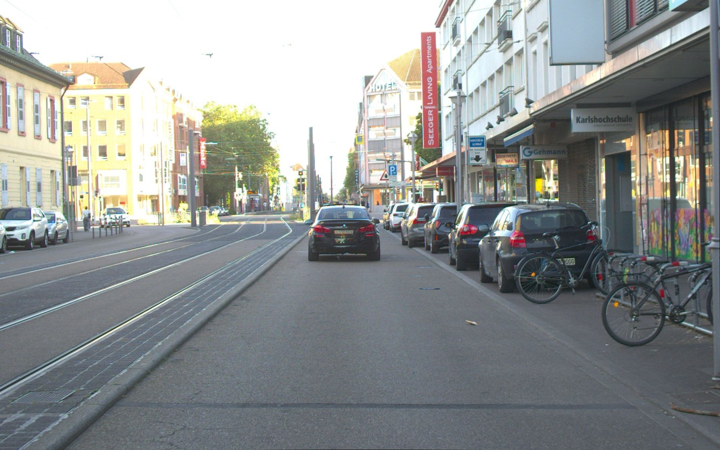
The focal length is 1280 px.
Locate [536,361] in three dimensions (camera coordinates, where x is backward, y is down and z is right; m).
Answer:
(-12.61, 1.37, 1.76)

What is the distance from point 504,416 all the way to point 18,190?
56521 millimetres

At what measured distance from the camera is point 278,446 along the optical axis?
822 cm

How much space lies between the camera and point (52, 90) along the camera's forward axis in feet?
231

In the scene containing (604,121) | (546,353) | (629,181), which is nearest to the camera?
(546,353)

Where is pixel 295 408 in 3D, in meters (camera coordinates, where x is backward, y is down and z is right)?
(-9.69, 1.41, -0.47)

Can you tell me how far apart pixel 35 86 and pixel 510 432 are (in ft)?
201

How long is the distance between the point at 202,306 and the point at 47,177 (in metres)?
52.9

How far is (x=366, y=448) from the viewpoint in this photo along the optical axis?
8191 millimetres

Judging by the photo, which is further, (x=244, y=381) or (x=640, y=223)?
(x=640, y=223)

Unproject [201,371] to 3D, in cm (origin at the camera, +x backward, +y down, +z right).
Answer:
(-1179, 138, -143)

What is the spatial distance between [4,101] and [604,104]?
133ft

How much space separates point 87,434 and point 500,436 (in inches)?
106

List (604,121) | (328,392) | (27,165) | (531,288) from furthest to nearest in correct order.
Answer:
1. (27,165)
2. (604,121)
3. (531,288)
4. (328,392)

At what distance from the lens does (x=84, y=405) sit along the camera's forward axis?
372 inches

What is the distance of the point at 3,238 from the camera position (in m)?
45.9

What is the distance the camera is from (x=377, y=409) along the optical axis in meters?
9.71

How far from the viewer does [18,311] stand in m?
18.3

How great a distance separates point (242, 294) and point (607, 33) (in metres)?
13.3

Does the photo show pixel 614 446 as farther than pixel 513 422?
No

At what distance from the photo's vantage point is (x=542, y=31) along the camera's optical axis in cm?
4368

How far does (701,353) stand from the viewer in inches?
495
